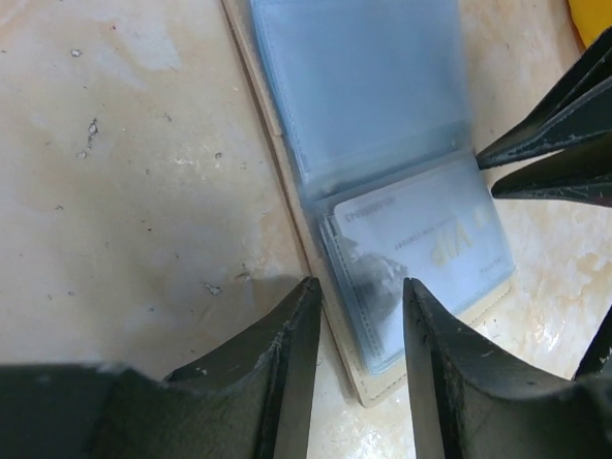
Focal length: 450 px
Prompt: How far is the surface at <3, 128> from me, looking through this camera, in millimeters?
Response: About 113 mm

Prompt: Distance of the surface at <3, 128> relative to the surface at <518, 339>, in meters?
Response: About 0.225 m

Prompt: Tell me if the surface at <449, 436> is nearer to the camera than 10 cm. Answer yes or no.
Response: Yes

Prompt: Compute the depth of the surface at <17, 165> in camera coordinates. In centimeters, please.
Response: About 11.4 cm

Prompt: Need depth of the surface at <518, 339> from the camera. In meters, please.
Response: About 0.220 m

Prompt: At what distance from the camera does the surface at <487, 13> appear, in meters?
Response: About 0.217 m

